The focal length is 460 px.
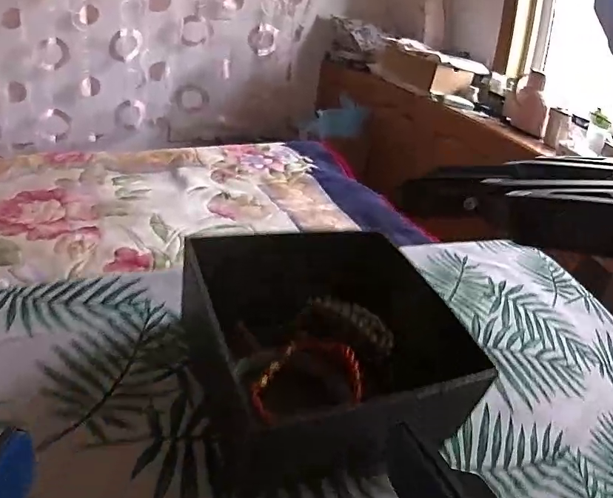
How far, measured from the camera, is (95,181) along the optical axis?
3.533 feet

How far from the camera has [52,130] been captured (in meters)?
1.699

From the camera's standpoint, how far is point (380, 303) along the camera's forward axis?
0.286 m

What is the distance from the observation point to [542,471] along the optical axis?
0.221 m

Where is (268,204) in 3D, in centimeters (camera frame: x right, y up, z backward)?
(-9.2, 10.9, -111.5)

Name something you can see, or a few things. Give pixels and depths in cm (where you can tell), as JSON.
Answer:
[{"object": "coiled tan beaded necklace", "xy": [349, 320]}, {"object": "wooden sideboard", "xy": [443, 147], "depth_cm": 164.5}, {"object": "black open box", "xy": [427, 309], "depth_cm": 25.1}, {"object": "red cord bracelet", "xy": [316, 371]}]

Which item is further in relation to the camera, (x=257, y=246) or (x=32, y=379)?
(x=257, y=246)

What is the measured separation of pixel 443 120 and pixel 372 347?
1.542 metres

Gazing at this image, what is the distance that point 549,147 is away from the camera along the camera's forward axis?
1.451 m

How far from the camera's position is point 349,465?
0.195 metres

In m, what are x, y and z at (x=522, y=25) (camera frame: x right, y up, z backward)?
(1.008, 1.004, -1.706)

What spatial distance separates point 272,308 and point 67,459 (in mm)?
149

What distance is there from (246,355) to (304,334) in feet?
0.126

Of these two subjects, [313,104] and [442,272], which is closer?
[442,272]

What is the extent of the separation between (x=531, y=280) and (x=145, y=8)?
1.837 meters

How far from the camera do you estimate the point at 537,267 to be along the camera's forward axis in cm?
44.1

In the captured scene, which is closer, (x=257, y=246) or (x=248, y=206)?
(x=257, y=246)

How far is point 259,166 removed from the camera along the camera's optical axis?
4.328ft
